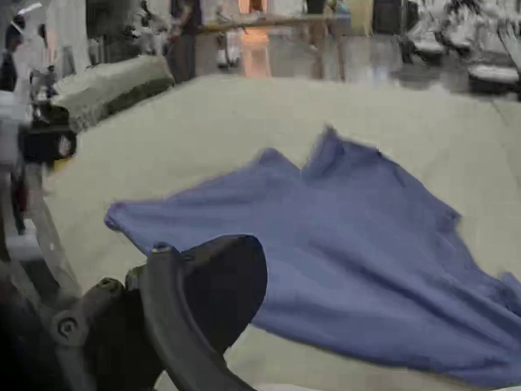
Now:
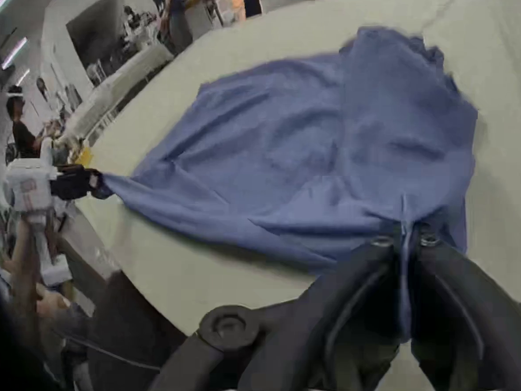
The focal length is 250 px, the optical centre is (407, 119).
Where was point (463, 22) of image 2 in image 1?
[480, 158]
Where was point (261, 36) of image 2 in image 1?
[273, 110]
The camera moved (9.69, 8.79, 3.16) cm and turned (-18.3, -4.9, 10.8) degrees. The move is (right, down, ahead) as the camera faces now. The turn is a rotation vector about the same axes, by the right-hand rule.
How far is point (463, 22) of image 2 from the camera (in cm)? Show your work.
Match in image 1: (480, 158)
Lens distortion: too large to triangulate
Depth ~ 53.5 cm
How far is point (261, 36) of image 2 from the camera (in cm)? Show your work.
Match in image 1: (273, 110)
Lens distortion: too large to triangulate
Depth ~ 75.9 cm
